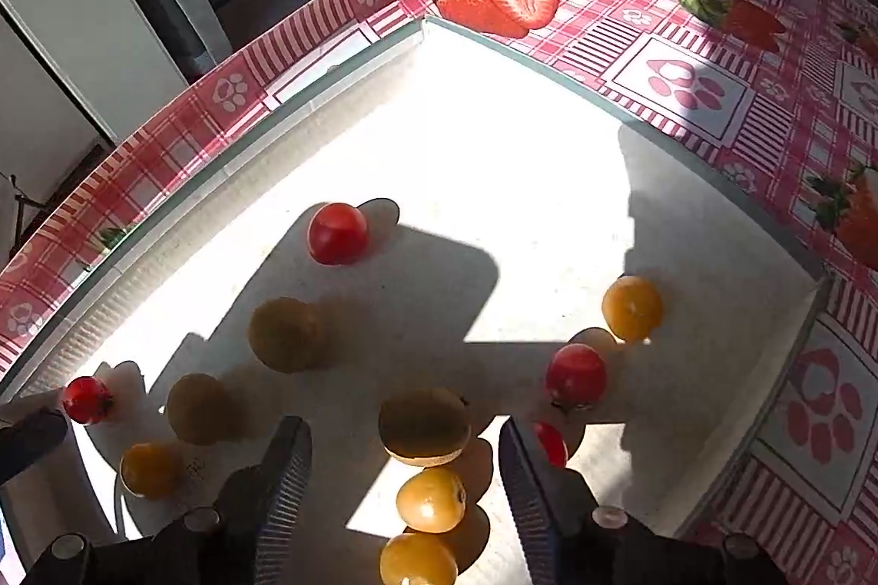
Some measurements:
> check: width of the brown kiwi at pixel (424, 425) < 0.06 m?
yes
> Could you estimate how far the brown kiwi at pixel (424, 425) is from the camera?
In this image, the depth of the brown kiwi at pixel (424, 425) is roughly 12.9 cm.
